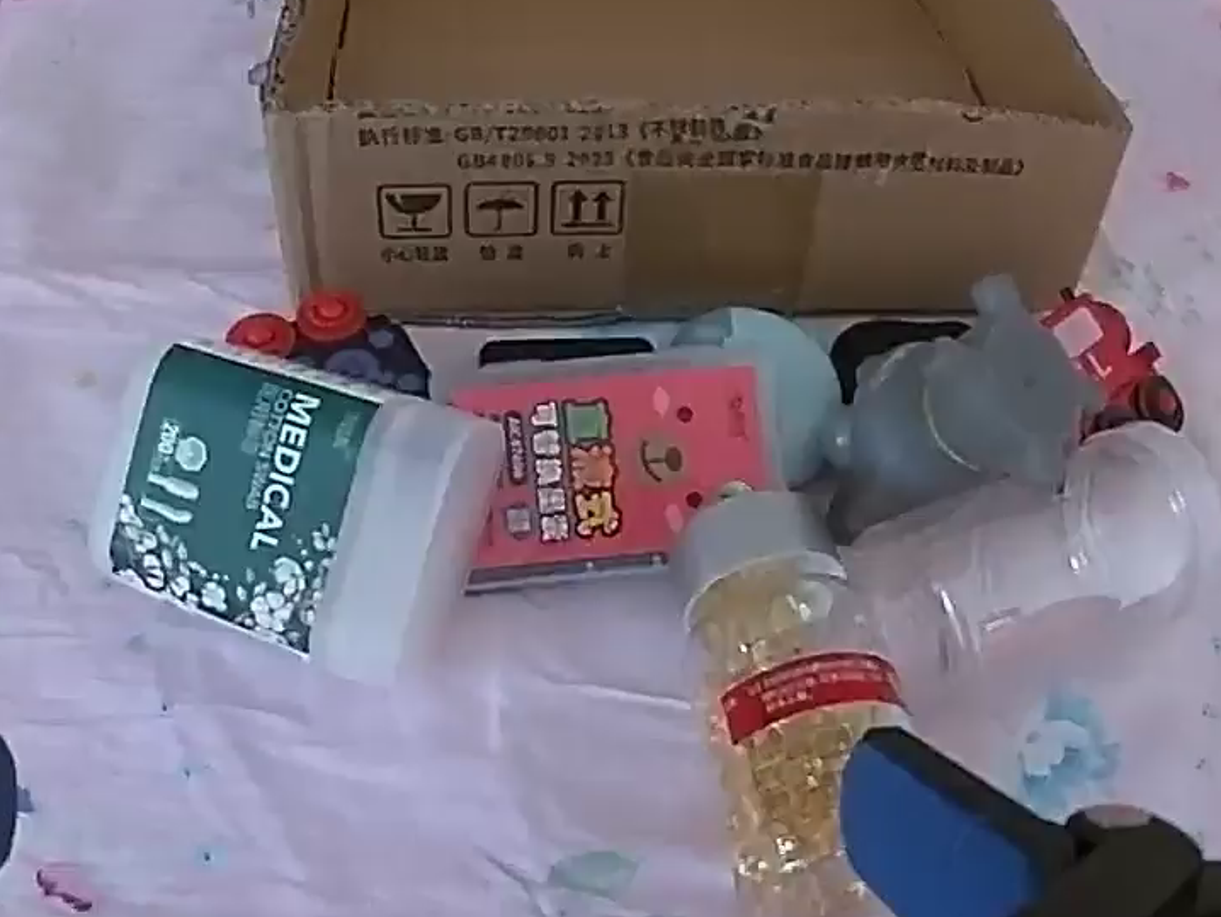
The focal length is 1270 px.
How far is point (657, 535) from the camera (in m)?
0.307
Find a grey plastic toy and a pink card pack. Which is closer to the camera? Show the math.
Grey plastic toy: pixel (958, 410), depth ≈ 27.6 cm
Pink card pack: pixel (592, 470), depth ≈ 31.0 cm
Depths: 27.6 < 31.0
Closer: grey plastic toy
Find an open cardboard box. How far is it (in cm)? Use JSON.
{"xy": [686, 181], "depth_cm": 33.7}
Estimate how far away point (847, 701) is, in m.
0.242
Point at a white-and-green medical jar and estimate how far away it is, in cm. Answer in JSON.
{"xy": [278, 512], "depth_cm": 27.4}
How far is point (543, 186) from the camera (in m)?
0.340
